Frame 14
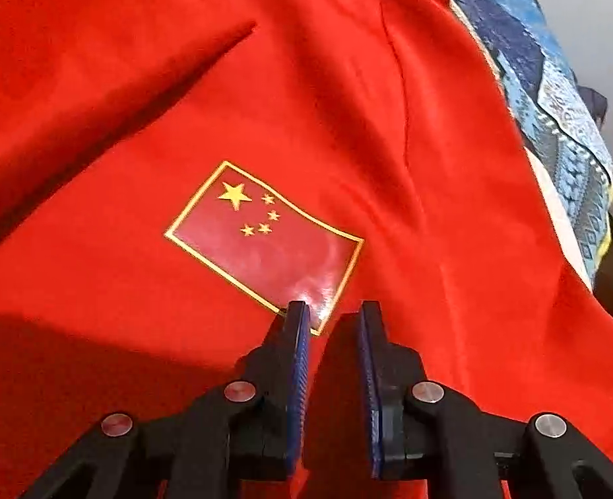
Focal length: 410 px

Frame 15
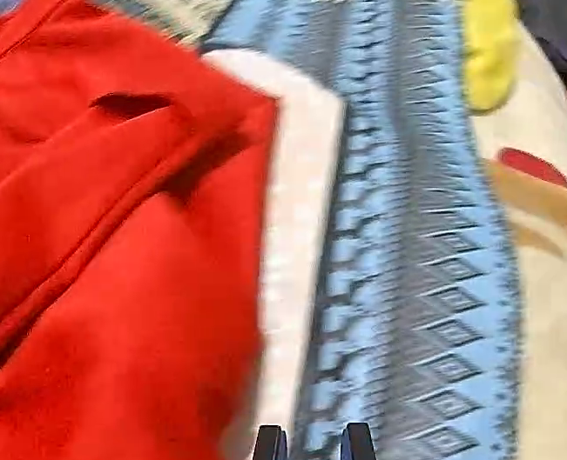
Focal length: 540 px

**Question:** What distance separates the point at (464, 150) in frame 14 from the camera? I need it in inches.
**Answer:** 7.1 inches

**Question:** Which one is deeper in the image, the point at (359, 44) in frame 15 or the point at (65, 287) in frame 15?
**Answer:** The point at (359, 44) in frame 15

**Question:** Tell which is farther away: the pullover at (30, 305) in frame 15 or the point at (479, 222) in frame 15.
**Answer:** The point at (479, 222) in frame 15

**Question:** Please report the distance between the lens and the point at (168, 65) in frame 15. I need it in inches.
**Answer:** 12.3 inches

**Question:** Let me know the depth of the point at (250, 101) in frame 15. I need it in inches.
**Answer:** 11.3 inches

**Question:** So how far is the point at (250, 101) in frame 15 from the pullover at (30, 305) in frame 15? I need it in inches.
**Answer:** 6.3 inches

